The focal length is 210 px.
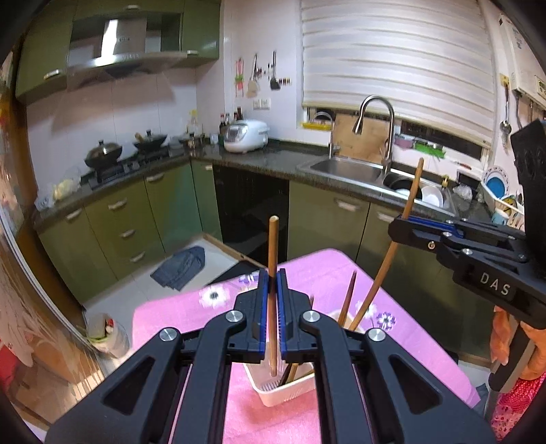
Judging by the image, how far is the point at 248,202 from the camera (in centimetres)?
126.2

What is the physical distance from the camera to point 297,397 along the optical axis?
26.0cm

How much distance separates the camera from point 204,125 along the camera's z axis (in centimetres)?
187.0

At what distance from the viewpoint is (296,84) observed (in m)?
1.274

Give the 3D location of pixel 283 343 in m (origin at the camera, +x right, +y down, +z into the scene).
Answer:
(0.004, 0.044, 0.069)

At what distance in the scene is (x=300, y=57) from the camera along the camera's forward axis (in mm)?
1172

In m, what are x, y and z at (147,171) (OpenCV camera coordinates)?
(-0.834, -0.353, 1.209)

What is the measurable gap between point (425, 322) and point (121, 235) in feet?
6.315

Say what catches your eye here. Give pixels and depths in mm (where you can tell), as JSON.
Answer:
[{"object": "cloth", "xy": [181, 266], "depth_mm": 1539}, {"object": "pink tablecloth", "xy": [177, 318], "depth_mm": 398}, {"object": "white utensil holder", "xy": [285, 386], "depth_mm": 166}, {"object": "wooden chopstick", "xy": [272, 246]}, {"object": "dish rack", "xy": [502, 198]}]

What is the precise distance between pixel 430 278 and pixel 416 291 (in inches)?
4.05

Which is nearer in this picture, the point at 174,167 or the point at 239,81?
the point at 174,167

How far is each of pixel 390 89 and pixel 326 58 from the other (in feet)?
1.621

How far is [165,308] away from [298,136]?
4.661 feet

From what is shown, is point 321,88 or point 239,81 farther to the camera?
point 239,81

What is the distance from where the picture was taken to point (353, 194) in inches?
32.16

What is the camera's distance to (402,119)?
3.323 feet

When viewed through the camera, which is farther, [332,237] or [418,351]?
[332,237]

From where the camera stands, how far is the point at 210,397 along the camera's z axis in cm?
4.1
